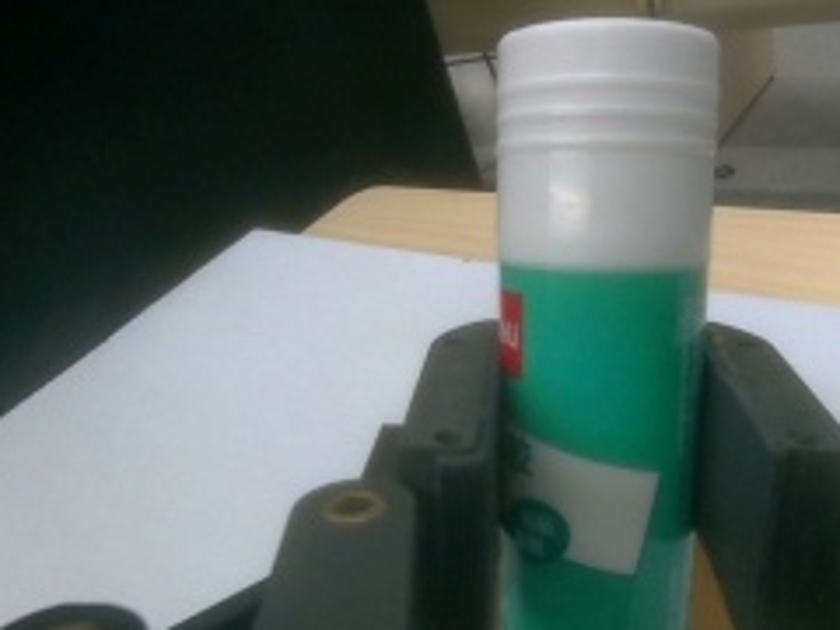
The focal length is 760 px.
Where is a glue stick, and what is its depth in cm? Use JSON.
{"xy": [607, 82], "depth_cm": 8.0}
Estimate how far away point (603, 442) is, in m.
0.09
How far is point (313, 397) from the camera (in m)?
0.34
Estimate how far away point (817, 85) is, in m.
1.93
